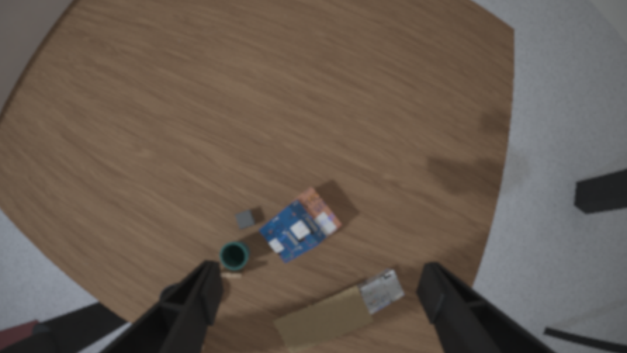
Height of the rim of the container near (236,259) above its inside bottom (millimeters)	53 millimetres
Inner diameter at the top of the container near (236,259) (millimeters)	33 millimetres
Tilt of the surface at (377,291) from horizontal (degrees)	0 degrees
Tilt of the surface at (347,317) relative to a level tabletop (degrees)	11 degrees
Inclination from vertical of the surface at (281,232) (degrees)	39 degrees
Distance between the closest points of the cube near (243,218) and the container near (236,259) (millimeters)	18 millimetres
